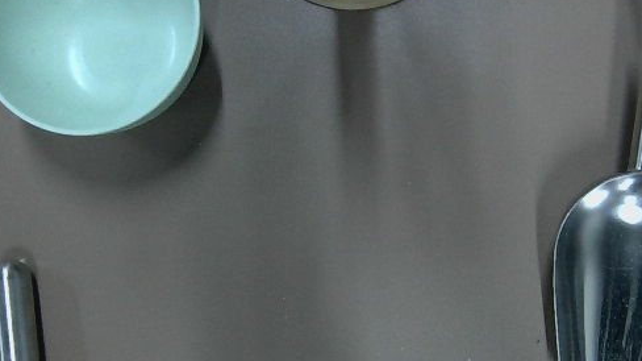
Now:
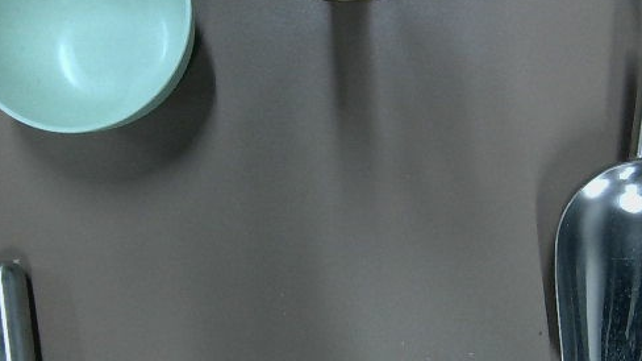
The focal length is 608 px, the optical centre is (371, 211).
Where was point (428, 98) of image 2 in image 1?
[431, 106]
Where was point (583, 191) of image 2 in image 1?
[582, 201]
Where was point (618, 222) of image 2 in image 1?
[617, 232]
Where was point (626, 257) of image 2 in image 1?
[624, 267]
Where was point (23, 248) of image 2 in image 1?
[29, 247]
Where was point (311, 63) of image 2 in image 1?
[316, 71]
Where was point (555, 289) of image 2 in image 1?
[554, 297]
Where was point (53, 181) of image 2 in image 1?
[60, 182]
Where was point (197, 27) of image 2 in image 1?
[206, 33]
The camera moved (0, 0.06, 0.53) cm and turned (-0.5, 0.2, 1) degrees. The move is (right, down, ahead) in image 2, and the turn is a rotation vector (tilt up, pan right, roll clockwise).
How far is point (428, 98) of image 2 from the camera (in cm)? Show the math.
Match in image 1: (431, 106)
Lens distortion: small
Without the rotation = (431, 106) rotated by (0.5, -0.2, -1) degrees = (427, 100)
Shift in y = 100 - 98 = 2 px, too small to triangulate
Depth ≈ 38.9 cm
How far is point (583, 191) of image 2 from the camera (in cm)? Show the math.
Match in image 1: (582, 201)
Lens distortion: small
Without the rotation = (582, 201) rotated by (0.5, -0.2, -1) degrees = (579, 192)
Shift in x = 579 - 583 = -4 px, too small to triangulate
Depth ≈ 34.5 cm
